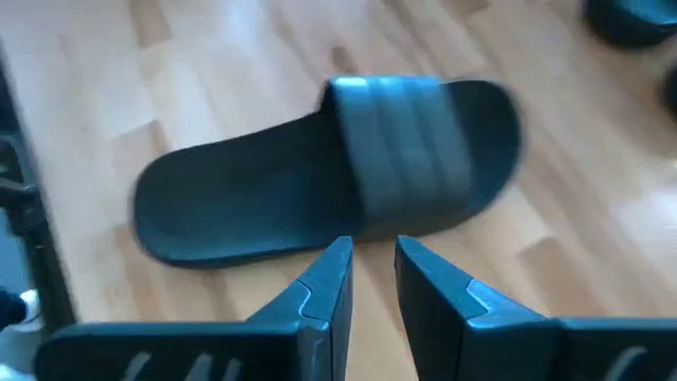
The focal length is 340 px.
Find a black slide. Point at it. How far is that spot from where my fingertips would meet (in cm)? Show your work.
Where the fingertips would meet: pixel (378, 250), depth ≈ 10.9 cm
Black slide: pixel (391, 164), depth ≈ 18.9 cm
Ahead = object depth − fingertip depth = 18.9 − 10.9 = 8.0 cm
Right of the fingertips ≈ 1.5 cm
Down from the fingertips ≈ -3.4 cm
Total distance = √(ahead² + right² + down²) = √(8.0² + 1.5² + (-3.4)²) = 8.8 cm
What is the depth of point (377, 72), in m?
0.29
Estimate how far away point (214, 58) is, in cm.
28.5
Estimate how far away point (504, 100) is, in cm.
24.0
